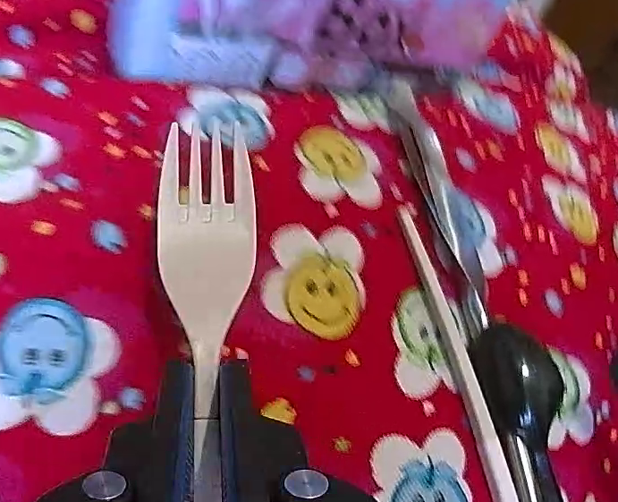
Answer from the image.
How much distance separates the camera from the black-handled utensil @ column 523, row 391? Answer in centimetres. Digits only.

16.0

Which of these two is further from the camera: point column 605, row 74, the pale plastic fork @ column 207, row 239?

point column 605, row 74

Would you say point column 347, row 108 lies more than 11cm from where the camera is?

Yes

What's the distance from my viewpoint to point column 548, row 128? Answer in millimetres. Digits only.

305

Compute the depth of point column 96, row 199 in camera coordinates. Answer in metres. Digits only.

0.160

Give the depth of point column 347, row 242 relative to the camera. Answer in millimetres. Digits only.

188

